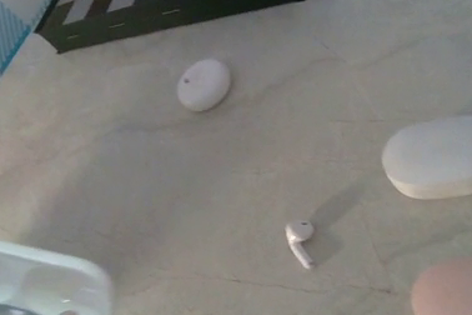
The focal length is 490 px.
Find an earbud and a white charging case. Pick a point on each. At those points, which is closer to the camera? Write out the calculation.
Earbud: at (297, 230), depth ≈ 30.2 cm
White charging case: at (25, 310), depth ≈ 14.8 cm
Depths: 14.8 < 30.2
Closer: white charging case
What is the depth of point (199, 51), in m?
0.468
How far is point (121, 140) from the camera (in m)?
0.470
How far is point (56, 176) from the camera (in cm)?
50.3
